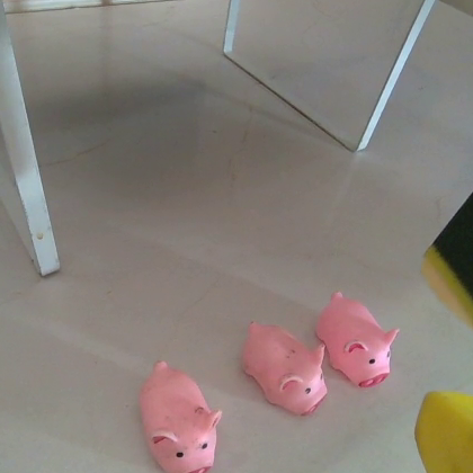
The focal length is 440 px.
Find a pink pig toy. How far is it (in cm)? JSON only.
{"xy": [178, 418], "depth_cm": 19.0}
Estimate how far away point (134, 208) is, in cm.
31.2
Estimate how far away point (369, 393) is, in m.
0.234
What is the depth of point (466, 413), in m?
0.079
